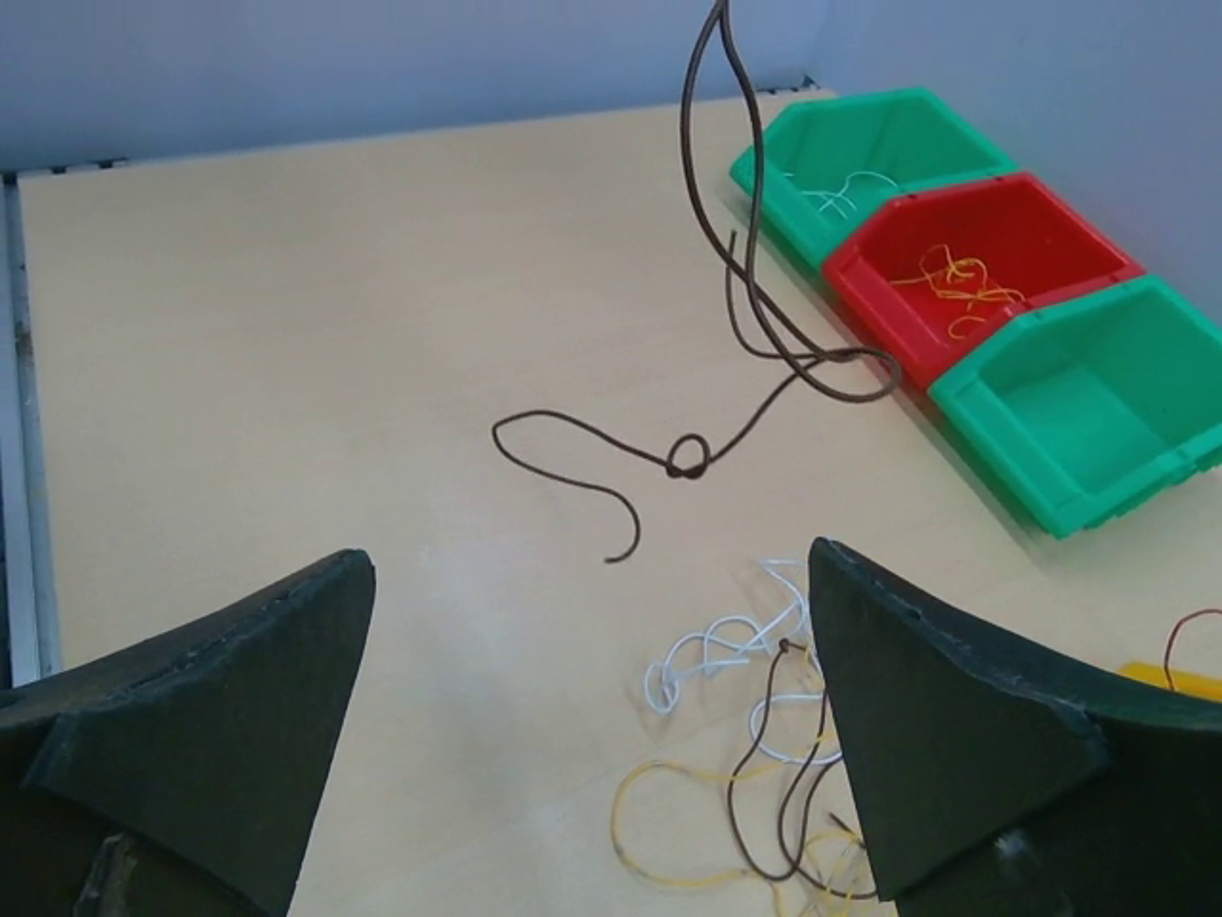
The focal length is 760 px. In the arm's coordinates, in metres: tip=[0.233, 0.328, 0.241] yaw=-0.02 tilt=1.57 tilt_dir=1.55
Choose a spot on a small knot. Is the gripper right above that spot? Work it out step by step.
Small knot: at (694, 472)
Spot straight below the gripper: (516, 841)
Error right in the image ≈ 0.088 m
Error up in the image ≈ 0.200 m
Image right, in the arm's axes = (cos(yaw), sin(yaw)) = (cos(-0.02), sin(-0.02)) = (1.000, -0.020)
Image up, in the arm's axes = (-sin(yaw), cos(yaw)) = (0.020, 1.000)
Move = error right × image right + error up × image up = 0.088 × (1.000, -0.020) + 0.200 × (0.020, 1.000) = (0.092, 0.198) m
New position = tip + move = (0.233, 0.328) + (0.092, 0.198) = (0.325, 0.526) m
Length of the move = √(0.092² + 0.198²) = 0.218 m
Lined up (within 0.02 m)? 0.218 ≥ 0.02, so no
